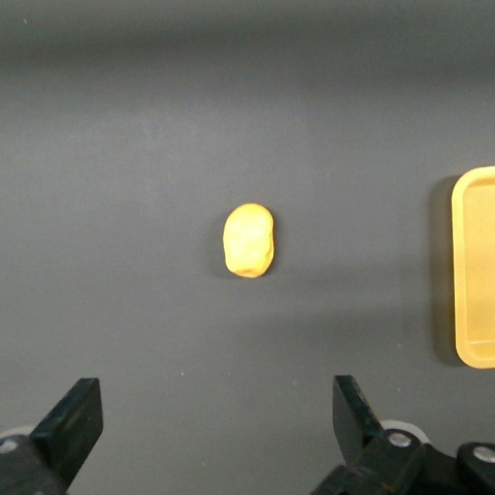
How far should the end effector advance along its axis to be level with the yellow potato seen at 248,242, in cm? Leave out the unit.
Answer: 33.0
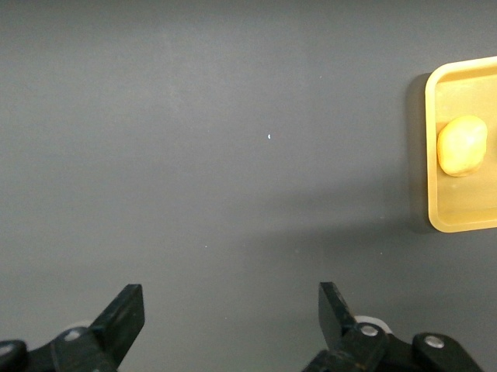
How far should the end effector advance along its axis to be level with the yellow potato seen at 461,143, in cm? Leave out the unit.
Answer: 28.2
